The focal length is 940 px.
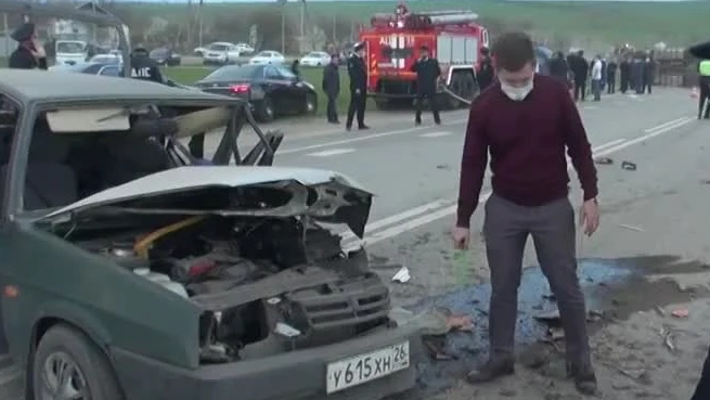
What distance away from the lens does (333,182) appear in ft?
14.9

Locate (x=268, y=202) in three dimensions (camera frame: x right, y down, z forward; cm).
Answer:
(-44, 1, 489)

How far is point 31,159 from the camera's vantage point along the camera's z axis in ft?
14.9

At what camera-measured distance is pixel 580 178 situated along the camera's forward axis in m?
4.93

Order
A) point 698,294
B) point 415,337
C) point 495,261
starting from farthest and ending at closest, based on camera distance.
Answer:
point 698,294, point 495,261, point 415,337

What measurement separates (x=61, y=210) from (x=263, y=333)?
103cm

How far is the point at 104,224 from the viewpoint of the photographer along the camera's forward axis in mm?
4424

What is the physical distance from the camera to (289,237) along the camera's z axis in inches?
181

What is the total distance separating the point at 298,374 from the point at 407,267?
384cm

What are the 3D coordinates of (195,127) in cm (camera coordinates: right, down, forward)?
(-88, -40, 532)

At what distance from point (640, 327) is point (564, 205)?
168cm

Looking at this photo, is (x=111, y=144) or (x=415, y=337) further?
(x=111, y=144)

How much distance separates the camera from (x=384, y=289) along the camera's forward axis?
14.1 feet

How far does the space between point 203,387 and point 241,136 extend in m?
2.70

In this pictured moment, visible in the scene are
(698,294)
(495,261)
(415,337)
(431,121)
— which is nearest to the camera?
(415,337)

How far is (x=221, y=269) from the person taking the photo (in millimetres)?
4197

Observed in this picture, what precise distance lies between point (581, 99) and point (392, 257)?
30.2 m

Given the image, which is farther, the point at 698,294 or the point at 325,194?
the point at 698,294

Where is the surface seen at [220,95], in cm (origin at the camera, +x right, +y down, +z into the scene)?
(-75, -58, 539)

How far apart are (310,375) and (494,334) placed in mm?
1609

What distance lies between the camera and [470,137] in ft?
16.1

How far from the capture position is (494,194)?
5005 millimetres

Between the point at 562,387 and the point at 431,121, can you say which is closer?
the point at 562,387
